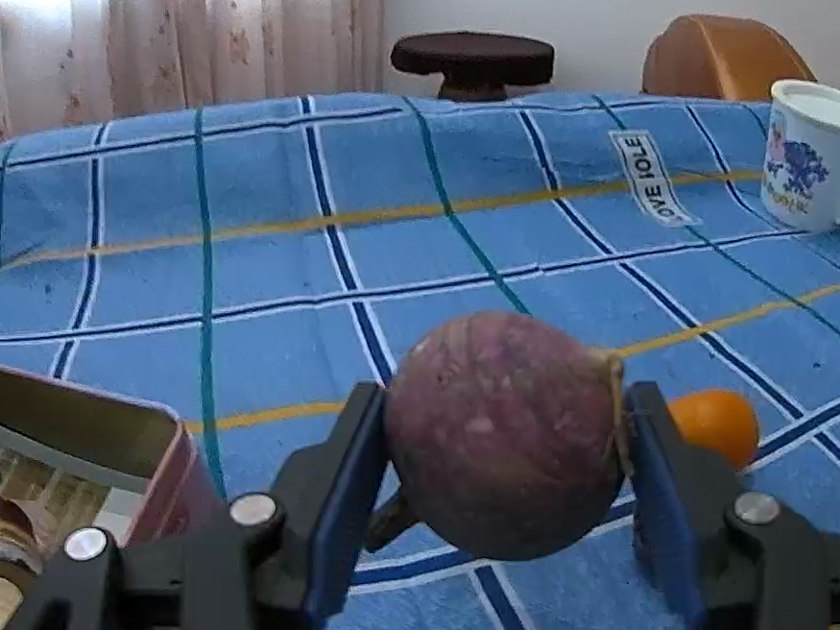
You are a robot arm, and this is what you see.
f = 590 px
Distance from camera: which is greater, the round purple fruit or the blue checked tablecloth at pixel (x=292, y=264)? The blue checked tablecloth, by depth.
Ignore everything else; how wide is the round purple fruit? About 43 millimetres.
